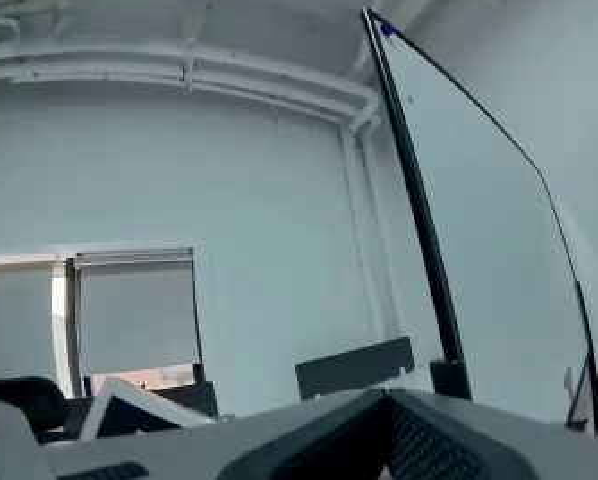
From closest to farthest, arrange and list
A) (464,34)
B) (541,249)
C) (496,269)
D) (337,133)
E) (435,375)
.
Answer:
(435,375), (496,269), (541,249), (464,34), (337,133)

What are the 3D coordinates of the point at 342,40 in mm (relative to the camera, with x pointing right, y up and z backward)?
(295, 1836, -2195)

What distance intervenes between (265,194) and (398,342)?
1344 millimetres

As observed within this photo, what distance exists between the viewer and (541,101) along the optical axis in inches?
38.40

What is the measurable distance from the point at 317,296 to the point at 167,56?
1882mm

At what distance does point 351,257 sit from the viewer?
6.315 ft

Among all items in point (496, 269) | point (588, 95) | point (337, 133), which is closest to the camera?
point (496, 269)

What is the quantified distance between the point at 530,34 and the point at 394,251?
171.7 cm

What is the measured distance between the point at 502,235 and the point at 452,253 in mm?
208

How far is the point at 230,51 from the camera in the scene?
1.580 metres

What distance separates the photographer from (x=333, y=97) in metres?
1.958

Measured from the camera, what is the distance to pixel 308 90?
193.8 cm

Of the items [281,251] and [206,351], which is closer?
[206,351]

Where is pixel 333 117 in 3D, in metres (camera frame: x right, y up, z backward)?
(0.245, 0.998, -2.115)

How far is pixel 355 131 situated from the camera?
2170 mm

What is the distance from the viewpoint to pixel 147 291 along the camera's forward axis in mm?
1599

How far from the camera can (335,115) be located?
2130mm

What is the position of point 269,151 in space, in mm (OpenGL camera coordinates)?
(-229, 643, -2000)

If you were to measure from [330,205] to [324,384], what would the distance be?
1229 mm

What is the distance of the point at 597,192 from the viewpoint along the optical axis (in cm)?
73.6

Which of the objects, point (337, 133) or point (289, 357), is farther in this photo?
point (337, 133)

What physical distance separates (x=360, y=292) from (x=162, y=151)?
1.663 meters

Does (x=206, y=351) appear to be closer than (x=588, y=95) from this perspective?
No
